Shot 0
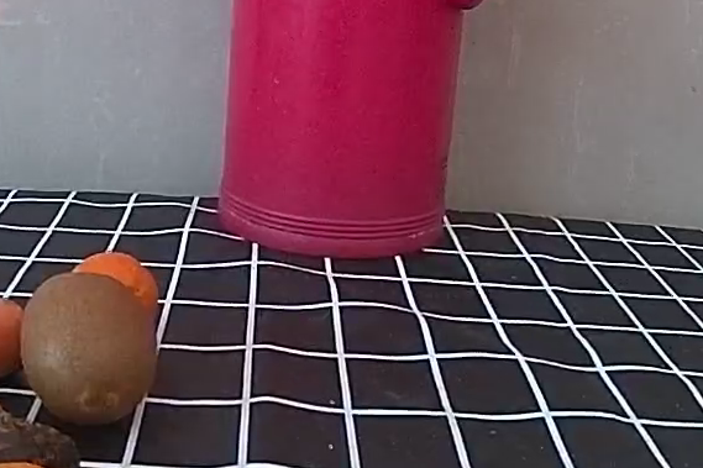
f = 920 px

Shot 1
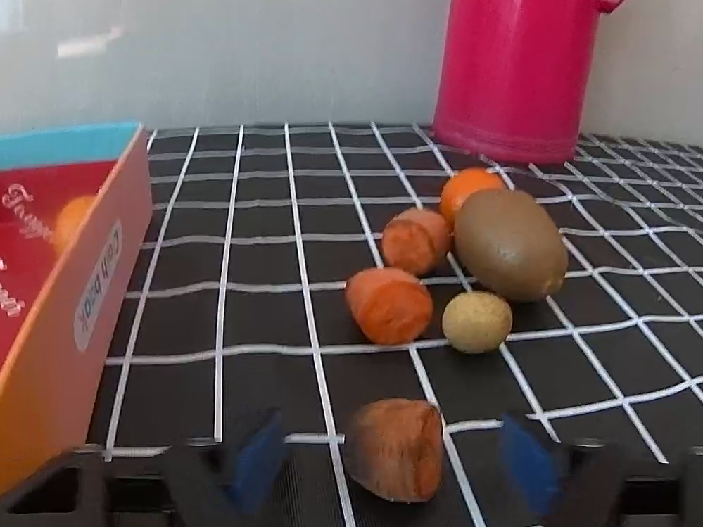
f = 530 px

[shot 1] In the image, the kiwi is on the right.
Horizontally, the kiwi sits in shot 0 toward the left.
